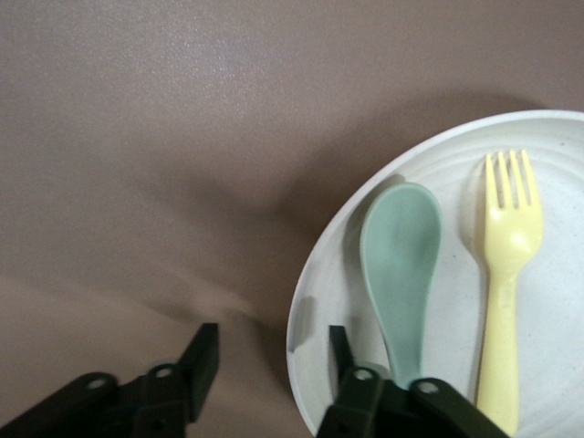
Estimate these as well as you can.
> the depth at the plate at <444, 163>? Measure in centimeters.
16 cm
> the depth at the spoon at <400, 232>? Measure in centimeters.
16 cm
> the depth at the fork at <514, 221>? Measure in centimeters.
16 cm
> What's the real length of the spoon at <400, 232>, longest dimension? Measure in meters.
0.08 m
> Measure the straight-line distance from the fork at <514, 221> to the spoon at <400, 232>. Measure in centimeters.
5 cm
